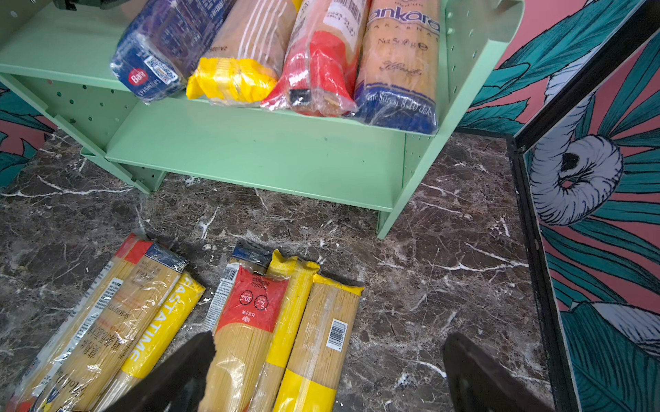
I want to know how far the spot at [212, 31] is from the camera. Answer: Approximately 9.1in.
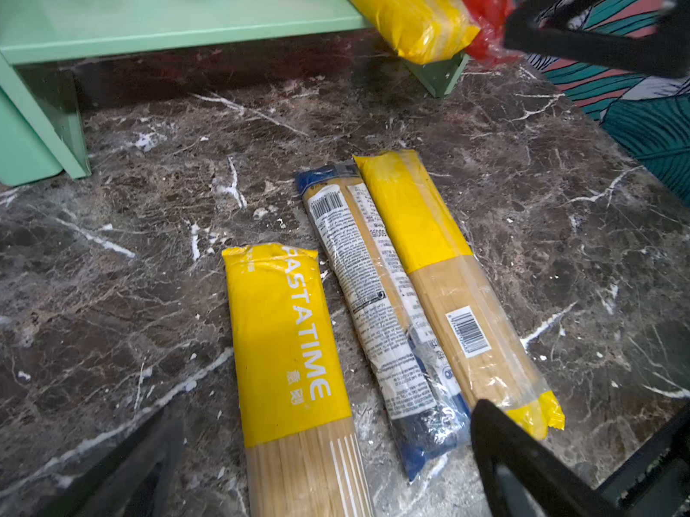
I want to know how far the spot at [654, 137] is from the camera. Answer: Approximately 21.3in.
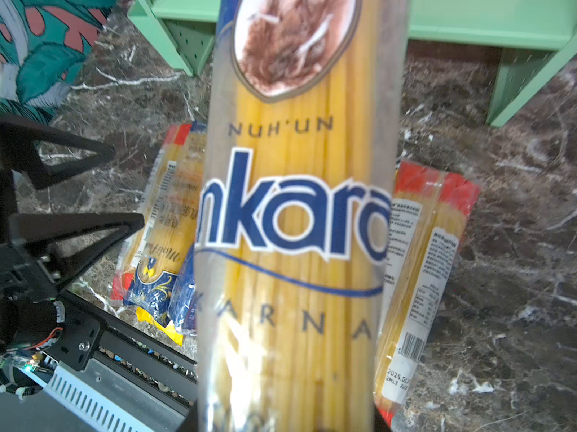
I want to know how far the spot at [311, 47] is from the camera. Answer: Approximately 2.7in.
